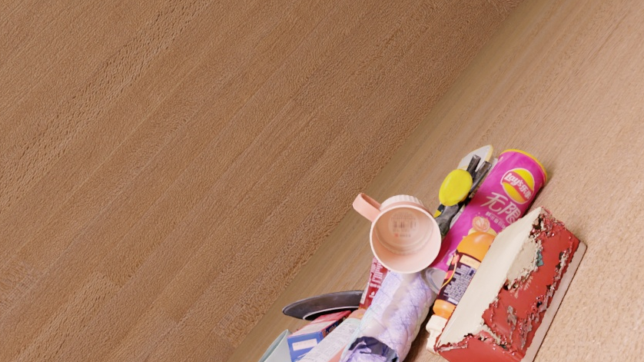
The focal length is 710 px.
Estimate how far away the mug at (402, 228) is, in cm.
87.2
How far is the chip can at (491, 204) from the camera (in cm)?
90.5
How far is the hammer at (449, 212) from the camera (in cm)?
91.3
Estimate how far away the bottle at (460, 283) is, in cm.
80.0
